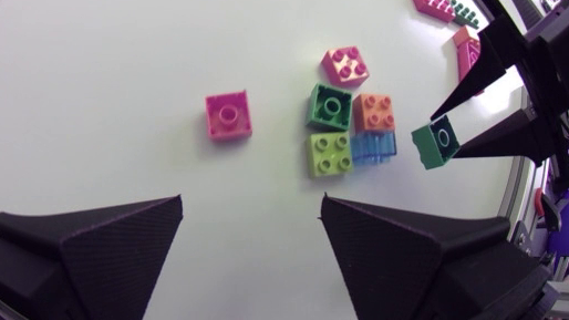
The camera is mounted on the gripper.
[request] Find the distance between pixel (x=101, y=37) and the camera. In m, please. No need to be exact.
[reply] 0.19 m
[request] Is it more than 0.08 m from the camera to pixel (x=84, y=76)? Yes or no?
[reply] Yes
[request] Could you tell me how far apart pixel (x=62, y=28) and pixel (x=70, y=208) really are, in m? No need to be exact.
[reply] 0.21 m
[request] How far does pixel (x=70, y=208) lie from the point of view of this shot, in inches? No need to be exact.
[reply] 6 in
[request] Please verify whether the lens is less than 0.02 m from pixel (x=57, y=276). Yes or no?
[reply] No
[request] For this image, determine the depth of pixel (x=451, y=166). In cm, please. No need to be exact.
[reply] 23 cm
